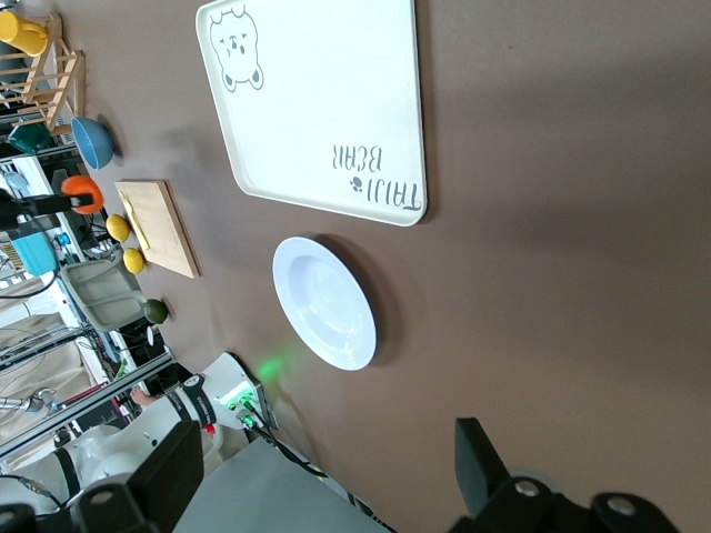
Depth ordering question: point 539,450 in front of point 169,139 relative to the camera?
Yes
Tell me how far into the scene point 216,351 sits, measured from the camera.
121.2 cm
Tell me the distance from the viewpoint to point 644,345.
35.9 cm
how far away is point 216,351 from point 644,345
108.2 cm
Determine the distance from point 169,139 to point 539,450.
83.0 cm
